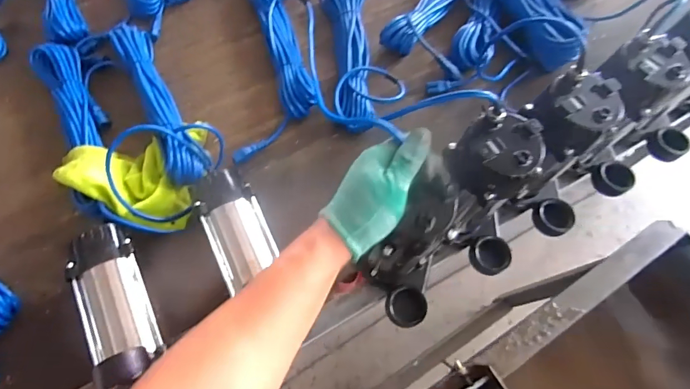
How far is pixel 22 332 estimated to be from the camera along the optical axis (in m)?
0.57

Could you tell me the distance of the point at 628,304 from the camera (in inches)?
35.41

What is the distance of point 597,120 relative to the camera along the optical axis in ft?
1.66

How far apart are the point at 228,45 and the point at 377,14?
0.32m

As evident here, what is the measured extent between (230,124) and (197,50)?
0.18 meters

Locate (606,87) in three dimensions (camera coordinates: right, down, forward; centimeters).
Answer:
(32.0, -13.4, 52.2)

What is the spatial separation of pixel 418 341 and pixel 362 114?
34.46 inches

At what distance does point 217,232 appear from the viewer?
0.58 metres

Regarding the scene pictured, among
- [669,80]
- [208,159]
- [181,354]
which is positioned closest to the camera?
[181,354]

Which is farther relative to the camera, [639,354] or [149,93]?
[639,354]

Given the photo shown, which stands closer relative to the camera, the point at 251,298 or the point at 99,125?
the point at 251,298

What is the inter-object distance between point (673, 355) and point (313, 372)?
892 mm

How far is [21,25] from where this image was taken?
2.528ft

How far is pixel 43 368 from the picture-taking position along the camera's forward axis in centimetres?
58.2

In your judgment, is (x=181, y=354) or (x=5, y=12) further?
(x=5, y=12)

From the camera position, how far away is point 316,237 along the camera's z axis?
1.255 feet

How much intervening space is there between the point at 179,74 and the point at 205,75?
0.05m

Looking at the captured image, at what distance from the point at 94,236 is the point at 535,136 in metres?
0.58

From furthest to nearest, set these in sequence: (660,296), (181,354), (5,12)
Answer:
(660,296), (5,12), (181,354)

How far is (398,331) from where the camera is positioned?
135.5 cm

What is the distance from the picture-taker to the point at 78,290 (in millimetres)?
528

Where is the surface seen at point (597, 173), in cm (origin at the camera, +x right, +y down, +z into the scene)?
(41.6, -3.7, 71.2)

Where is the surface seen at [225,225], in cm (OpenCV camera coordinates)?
(-17.1, 4.3, 58.5)
